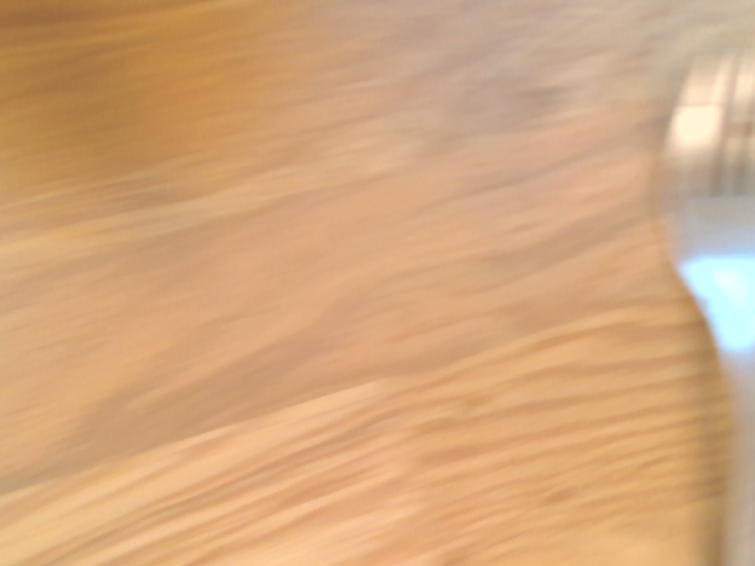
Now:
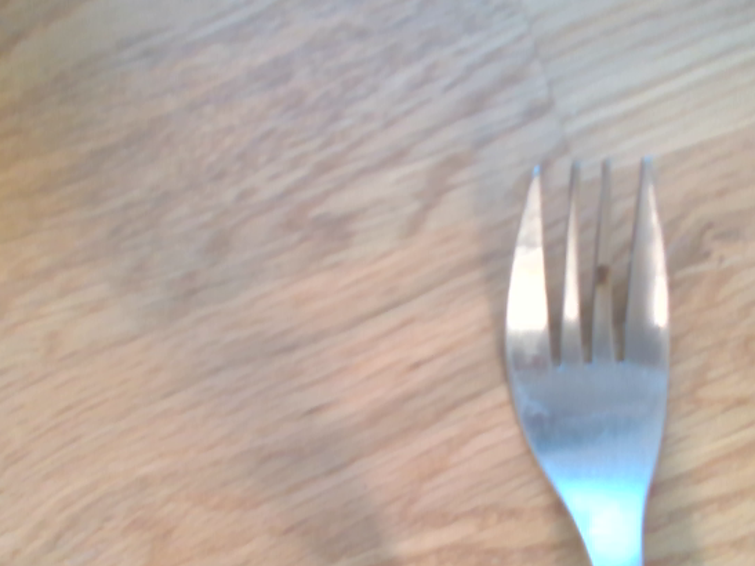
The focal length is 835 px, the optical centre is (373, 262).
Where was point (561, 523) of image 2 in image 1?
[690, 311]
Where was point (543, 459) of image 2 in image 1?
[682, 262]
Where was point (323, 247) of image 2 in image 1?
[528, 113]
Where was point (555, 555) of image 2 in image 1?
[685, 332]
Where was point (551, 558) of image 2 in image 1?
[682, 334]
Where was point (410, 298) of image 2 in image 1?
[589, 151]
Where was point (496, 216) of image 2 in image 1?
[652, 94]
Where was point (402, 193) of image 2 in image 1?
[585, 76]
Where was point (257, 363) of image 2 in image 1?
[479, 193]
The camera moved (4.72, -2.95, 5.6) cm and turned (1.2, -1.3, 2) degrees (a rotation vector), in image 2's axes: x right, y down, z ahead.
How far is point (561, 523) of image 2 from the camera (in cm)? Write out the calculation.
In image 1: (690, 311)
Lens distortion: small
With the camera's turn undone = (690, 311) rotated by (-1.2, 1.3, -2) degrees = (714, 318)
Disparity in y = 318 − 523 = -205 px
Pixels from centre = 318 − 262 = 56 px
Depth = (focal length × move down − pixels from centre × move ahead) / disparity = (835 × (-2.95) − 56 × 5.6) / (-205) = (-2463.25 − 313.6) / (-205) = -2776.85 / (-205) = 13.5 cm
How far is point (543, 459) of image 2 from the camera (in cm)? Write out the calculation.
In image 1: (682, 262)
Lens distortion: small
With the camera's turn undone = (682, 262) rotated by (-1.2, 1.3, -2) degrees = (704, 268)
Disparity in y = 268 − 459 = -191 px
Pixels from centre = 268 − 262 = 6 px
Depth = (focal length × move down − pixels from centre × move ahead) / disparity = (835 × (-2.95) − 6 × 5.6) / (-191) = (-2463.25 − 33.6) / (-191) = -2496.85 / (-191) = 13.1 cm
